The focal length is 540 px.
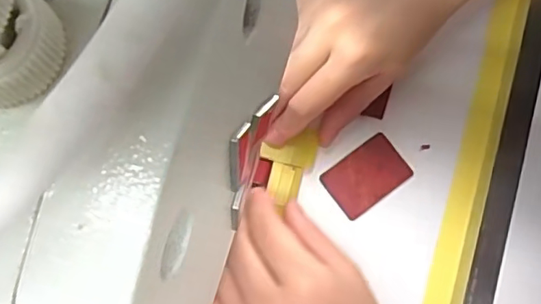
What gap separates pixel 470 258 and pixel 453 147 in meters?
0.072

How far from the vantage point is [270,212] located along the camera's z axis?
0.283m

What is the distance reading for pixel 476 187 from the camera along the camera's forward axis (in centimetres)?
35.4

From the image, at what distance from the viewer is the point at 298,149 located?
0.343 meters

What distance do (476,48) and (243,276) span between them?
226mm

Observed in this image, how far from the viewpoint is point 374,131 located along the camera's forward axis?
35.5 centimetres

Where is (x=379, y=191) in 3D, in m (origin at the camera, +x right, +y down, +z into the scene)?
(0.069, 0.025, 0.347)

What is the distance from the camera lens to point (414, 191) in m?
0.353

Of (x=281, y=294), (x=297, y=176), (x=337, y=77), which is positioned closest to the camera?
(x=281, y=294)

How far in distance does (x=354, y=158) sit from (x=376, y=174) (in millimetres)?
18

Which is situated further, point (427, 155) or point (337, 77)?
point (427, 155)

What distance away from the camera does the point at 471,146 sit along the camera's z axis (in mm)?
354

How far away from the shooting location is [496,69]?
36.0 cm

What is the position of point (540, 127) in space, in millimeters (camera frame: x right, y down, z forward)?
(174, -16, 350)

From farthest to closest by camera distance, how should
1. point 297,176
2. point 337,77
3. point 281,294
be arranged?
point 297,176 > point 337,77 > point 281,294

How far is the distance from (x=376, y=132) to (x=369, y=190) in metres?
0.039

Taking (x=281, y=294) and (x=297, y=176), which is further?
(x=297, y=176)

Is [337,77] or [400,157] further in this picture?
[400,157]

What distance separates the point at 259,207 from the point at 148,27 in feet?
0.701

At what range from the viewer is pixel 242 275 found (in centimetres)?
26.7

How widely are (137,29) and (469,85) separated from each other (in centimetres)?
32.6

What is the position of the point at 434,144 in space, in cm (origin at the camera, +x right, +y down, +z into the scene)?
(10.7, -0.5, 35.6)

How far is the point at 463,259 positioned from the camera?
34.9cm
